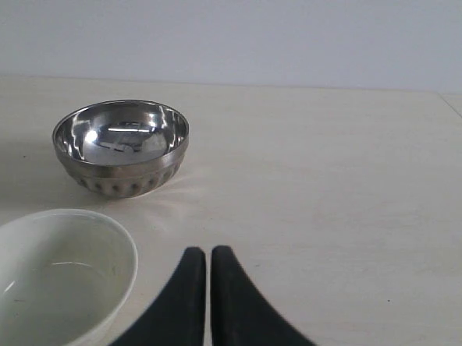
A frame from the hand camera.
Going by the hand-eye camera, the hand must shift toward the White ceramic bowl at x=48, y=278 down.
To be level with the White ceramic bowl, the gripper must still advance 163 millimetres.
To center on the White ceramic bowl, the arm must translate left.
